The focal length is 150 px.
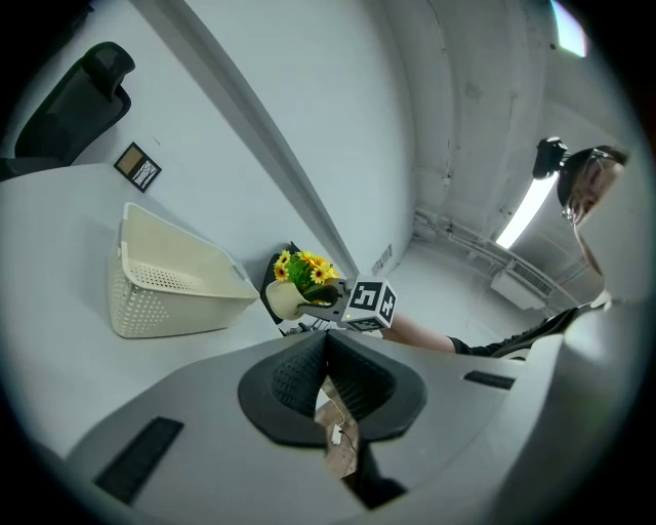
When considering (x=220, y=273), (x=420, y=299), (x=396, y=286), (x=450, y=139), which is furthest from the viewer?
(x=396, y=286)

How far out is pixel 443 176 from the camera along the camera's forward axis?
55.24 inches

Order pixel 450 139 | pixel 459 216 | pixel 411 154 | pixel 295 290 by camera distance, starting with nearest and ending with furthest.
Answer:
pixel 295 290
pixel 450 139
pixel 411 154
pixel 459 216

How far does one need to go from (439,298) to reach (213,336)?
9.455 ft

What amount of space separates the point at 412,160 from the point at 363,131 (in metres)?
1.014

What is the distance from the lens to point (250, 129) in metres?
0.630

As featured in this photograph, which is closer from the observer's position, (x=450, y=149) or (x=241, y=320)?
(x=241, y=320)

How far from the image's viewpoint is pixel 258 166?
77.0cm

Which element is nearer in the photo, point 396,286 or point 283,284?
point 283,284

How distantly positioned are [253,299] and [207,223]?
682 mm

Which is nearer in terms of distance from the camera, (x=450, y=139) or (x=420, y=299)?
(x=450, y=139)

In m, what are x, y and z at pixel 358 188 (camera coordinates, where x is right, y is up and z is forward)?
(0.259, 0.570, 1.172)

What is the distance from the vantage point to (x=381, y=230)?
5.818 feet

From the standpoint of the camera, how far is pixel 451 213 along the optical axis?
75.24 inches

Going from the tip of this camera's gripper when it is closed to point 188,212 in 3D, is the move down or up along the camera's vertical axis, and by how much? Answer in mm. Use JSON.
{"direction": "up", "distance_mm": 297}

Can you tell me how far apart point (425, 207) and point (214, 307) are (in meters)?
2.707

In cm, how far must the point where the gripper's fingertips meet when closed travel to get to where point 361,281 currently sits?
17.8

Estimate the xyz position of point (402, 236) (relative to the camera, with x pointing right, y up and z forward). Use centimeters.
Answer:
(123.5, 36.3, 234.7)

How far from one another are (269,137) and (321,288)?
2.905 ft

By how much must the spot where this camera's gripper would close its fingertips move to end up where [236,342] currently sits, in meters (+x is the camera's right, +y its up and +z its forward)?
(-0.249, -0.173, 0.241)

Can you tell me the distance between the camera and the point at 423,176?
1.738 meters

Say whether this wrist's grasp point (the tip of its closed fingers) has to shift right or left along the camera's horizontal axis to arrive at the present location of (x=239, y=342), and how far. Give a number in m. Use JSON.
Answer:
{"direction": "left", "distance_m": 0.246}

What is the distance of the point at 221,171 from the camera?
661 mm

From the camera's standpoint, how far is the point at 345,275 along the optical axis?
6.543ft

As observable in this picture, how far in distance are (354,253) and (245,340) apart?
135.4 centimetres

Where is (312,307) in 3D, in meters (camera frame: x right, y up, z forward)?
(-0.030, -0.103, 0.320)

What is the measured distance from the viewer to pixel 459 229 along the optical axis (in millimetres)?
1970
